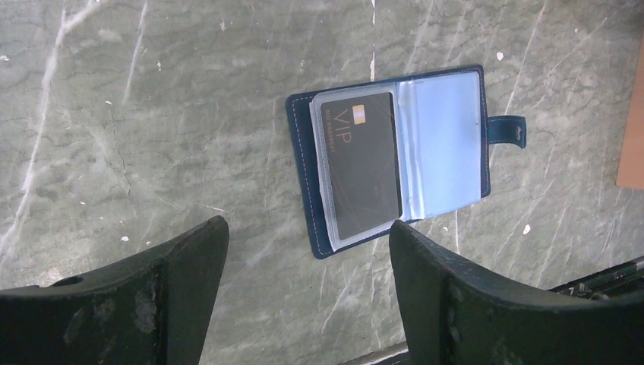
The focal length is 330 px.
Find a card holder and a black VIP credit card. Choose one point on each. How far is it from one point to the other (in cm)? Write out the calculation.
Card holder: pixel (430, 180), depth ≈ 23.1 cm
Black VIP credit card: pixel (356, 117), depth ≈ 19.9 cm
Difference across the image ≈ 6.7 cm
Depth difference = 23.1 - 19.9 = 3.2 cm
Total distance = sqrt(difference across the image^2 + depth difference^2) = sqrt(6.7^2 + 3.2^2) = 7.4 cm
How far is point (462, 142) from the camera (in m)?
0.24
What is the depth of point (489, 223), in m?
0.28
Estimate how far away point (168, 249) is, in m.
0.10
